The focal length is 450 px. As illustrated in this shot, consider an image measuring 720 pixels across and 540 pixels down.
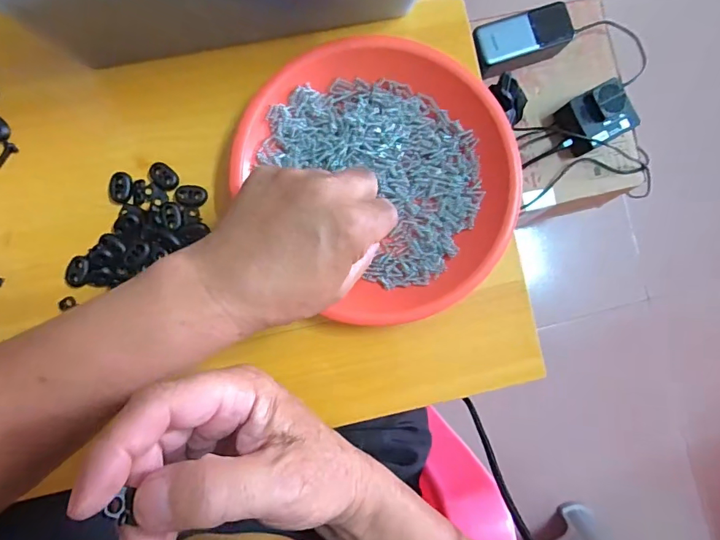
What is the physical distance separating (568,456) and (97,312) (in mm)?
924

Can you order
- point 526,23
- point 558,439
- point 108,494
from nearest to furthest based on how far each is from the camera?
point 108,494, point 526,23, point 558,439

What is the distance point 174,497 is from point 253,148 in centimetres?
21.9

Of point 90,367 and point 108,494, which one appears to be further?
point 90,367

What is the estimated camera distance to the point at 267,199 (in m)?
0.246

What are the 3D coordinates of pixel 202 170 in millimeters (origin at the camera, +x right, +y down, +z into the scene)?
(-114, -72, 327)

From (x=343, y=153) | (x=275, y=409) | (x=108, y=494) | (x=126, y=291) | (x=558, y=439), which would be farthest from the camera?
(x=558, y=439)

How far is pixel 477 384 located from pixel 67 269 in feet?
1.002

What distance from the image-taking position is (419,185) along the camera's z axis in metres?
0.330

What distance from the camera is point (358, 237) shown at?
0.243 meters

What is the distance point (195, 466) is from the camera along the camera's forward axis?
17.8 centimetres

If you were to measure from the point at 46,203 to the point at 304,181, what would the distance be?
20.6 cm

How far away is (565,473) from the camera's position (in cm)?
89.0

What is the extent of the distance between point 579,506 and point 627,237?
0.501 m

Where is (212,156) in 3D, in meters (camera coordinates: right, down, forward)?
(-0.107, -0.083, 0.328)

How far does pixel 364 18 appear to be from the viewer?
344 mm

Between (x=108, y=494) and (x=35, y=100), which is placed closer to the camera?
(x=108, y=494)

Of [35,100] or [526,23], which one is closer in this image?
[35,100]

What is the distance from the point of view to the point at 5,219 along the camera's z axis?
1.049ft

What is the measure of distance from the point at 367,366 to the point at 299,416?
0.126 meters

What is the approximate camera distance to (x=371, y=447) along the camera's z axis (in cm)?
39.6

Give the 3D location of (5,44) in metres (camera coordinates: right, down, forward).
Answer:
(-0.254, -0.162, 0.325)

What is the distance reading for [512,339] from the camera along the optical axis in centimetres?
33.9
